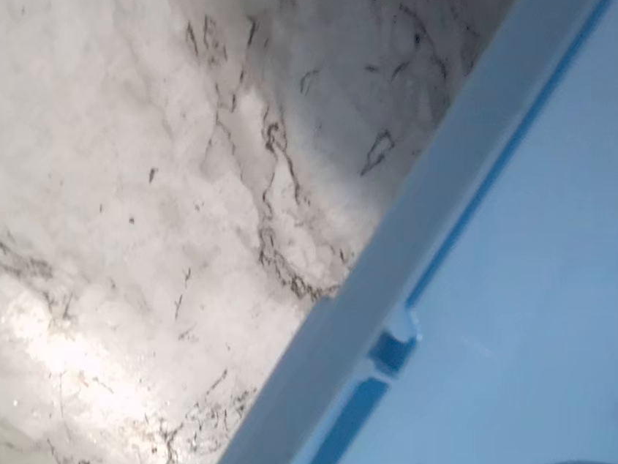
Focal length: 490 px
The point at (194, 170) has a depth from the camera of 173 mm.
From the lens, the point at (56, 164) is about 155 mm away.
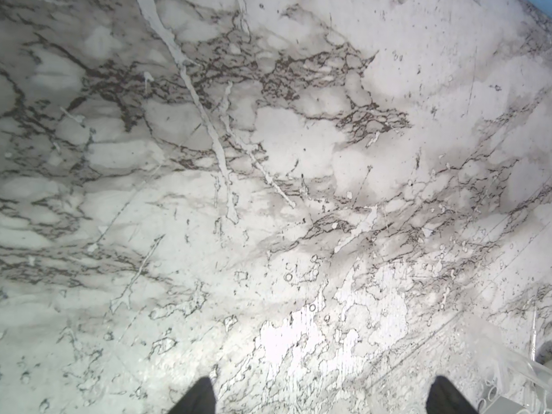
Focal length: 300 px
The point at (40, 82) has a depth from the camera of 158 mm.
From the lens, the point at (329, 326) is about 223 mm away.
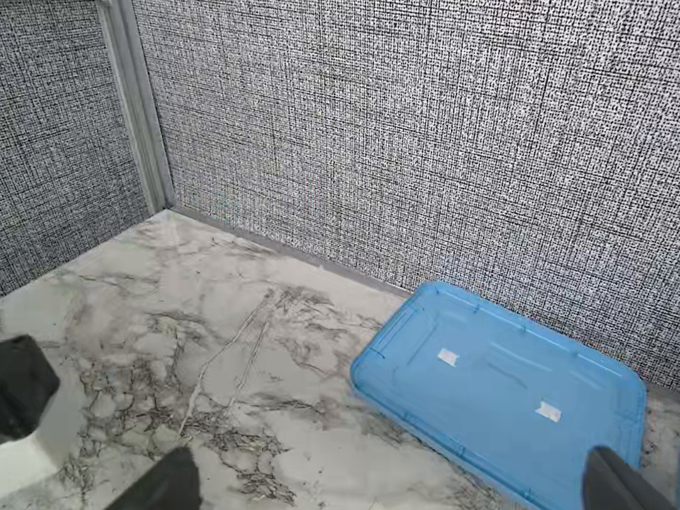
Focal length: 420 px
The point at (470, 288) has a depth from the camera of 660 mm.
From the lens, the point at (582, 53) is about 433 mm away.
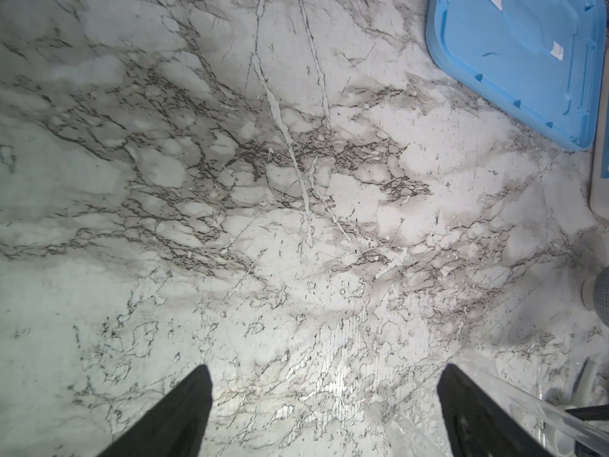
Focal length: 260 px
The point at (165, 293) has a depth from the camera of 194 mm.
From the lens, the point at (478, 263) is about 298 mm away.
